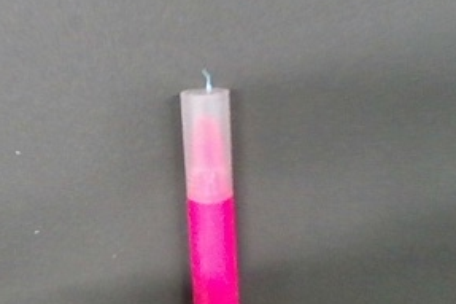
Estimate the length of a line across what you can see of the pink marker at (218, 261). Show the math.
True span ≈ 1.5 cm
Opposite edges: (190, 263), (235, 261)
Span in pixels = √((235 - 190)² + (263 - 261)²) = 45 px
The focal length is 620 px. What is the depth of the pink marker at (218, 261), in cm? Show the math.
Depth = focal length × true span / span in pixels = 620 × 1.5 / 45 = 20.7 cm
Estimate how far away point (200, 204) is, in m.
0.21
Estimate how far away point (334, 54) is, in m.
0.20
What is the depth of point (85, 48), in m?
0.20
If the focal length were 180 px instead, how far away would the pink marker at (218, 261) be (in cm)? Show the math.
Depth = focal length × true span / span in pixels = 180 × 1.5 / 45 = 6.0 cm
